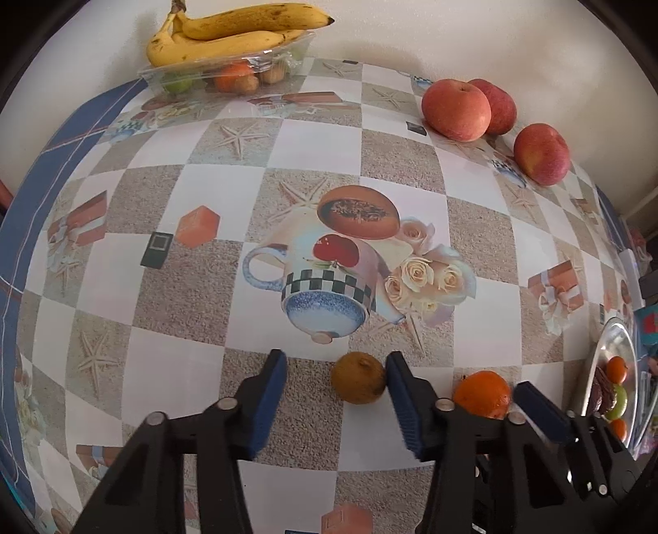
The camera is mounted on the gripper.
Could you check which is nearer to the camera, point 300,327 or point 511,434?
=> Point 511,434
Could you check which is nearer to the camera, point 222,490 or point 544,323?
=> Point 222,490
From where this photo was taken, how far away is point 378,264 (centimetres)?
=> About 14.9 centimeters
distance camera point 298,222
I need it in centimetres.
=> About 15.1 centimeters
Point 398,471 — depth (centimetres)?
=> About 11.3 centimeters
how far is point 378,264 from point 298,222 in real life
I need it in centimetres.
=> About 5.5 centimeters
